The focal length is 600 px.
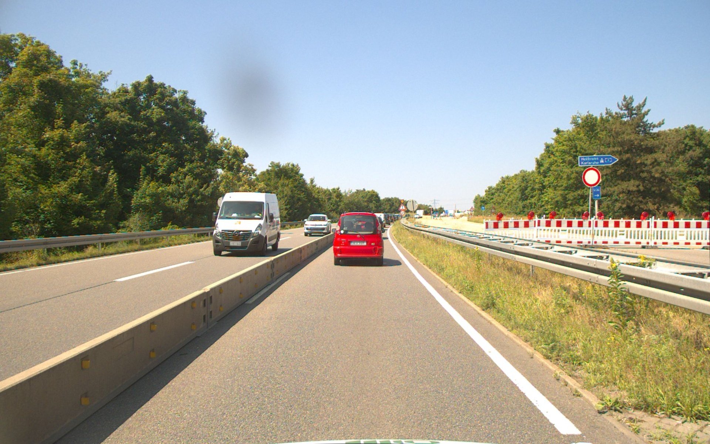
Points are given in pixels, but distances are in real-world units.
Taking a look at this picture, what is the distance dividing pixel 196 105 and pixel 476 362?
48843 millimetres

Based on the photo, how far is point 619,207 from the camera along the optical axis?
5642cm

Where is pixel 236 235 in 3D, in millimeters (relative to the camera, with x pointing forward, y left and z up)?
(24049, 4998, -663)

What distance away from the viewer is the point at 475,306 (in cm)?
1033

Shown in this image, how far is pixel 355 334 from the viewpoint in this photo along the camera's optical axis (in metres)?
7.90

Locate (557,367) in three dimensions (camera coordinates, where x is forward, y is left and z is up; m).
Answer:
(6.06, -2.00, -1.44)

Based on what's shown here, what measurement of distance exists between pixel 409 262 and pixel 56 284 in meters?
10.8

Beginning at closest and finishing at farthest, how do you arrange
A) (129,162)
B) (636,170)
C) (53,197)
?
(53,197) < (129,162) < (636,170)

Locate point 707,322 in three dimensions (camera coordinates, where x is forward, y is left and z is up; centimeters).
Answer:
(622, -361, -103)

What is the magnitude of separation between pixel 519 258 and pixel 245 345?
617cm

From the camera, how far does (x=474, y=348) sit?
710cm

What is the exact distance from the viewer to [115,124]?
50196 mm

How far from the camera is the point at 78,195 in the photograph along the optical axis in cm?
2900

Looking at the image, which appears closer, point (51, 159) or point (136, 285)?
point (136, 285)

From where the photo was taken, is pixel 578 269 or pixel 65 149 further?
pixel 65 149

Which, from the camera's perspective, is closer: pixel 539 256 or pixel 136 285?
pixel 539 256

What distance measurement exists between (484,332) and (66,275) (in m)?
11.9

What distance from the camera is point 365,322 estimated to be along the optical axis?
8792mm

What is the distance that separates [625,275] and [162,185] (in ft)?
147

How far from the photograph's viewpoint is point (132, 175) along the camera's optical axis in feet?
150

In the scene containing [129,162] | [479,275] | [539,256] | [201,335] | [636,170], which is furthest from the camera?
[636,170]

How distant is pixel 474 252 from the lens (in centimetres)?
1691

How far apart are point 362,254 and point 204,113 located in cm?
3633
